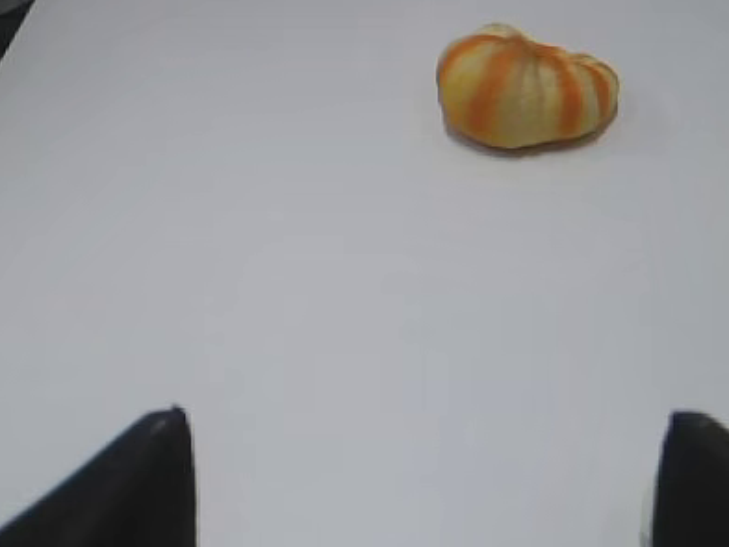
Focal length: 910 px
Prompt: Report the depth value at the surface at 232,471. Report lengths in mm.
Response: The distance from the camera to the surface at 232,471 is 405 mm.

Prompt: how far is the surface at 549,280 from the surface at 522,429 in real life
Report lengths in mm.
Response: In the real scene, the surface at 522,429 and the surface at 549,280 are separated by 88 mm, point to point.

Prompt: Camera-to-surface at 587,282 range? Report lengths in mm.
Response: From the look of it, the surface at 587,282 is 458 mm from the camera.

Prompt: Less than 1300 mm between the lens and the surface at 91,115? Return a boolean.
Response: true

